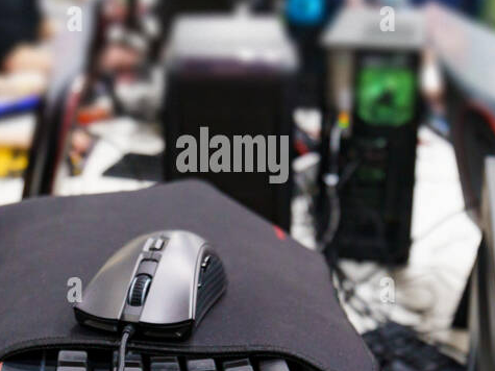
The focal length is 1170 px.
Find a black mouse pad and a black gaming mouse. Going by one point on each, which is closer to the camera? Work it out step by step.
Black mouse pad: at (77, 250), depth ≈ 73.5 cm
Black gaming mouse: at (154, 287), depth ≈ 65.4 cm
Comparison: 65.4 < 73.5
Answer: black gaming mouse
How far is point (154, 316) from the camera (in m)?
0.64
